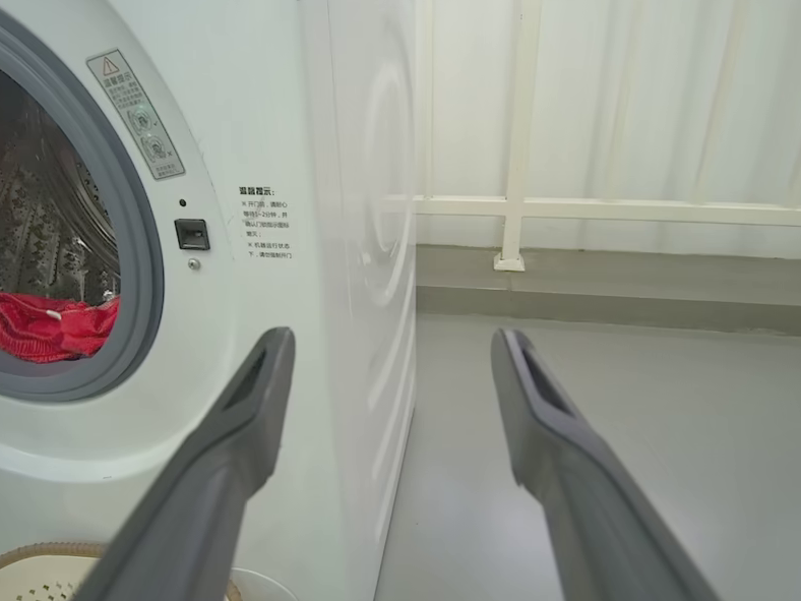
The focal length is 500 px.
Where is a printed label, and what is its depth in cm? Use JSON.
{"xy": [108, 65], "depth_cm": 29.5}
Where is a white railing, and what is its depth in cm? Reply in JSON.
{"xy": [514, 204], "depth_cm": 105.1}
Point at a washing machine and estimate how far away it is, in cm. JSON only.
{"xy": [72, 101], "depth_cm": 30.7}
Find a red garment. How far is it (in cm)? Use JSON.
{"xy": [45, 329], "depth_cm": 48.0}
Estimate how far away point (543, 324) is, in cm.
105.6
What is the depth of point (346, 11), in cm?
31.0
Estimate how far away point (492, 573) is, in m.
0.564
